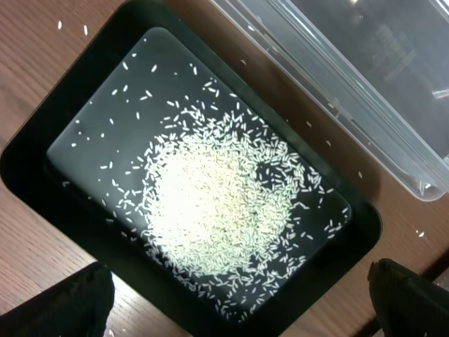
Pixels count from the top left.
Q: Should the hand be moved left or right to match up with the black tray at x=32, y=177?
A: Left, I think.
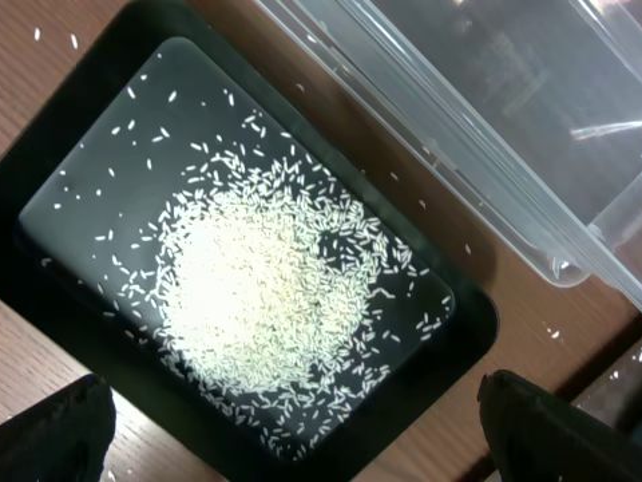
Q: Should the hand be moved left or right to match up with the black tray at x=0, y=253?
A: Left, I think.
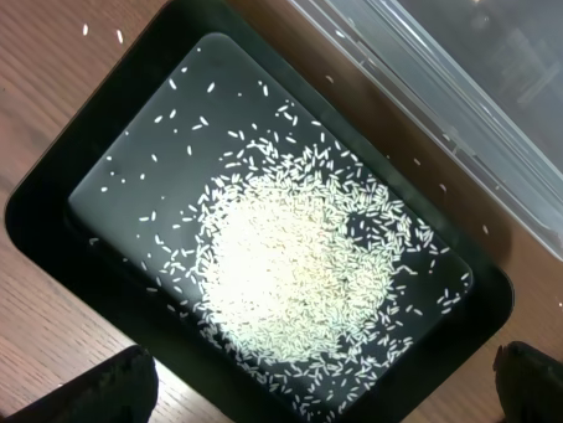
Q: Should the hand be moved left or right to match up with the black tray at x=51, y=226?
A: Left, I think.
